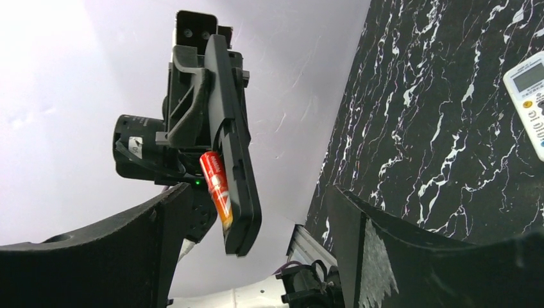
Sideways adjustment for the white remote control, in centimetres? Number only. Use signs: + is right. +30.7
how much left or right till im lined up with the red battery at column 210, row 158
In centimetres, please. Number only. Positive means right. -2.3
Going 40 centimetres along the direction the fingers point: short of the white remote control still? Yes or no? no
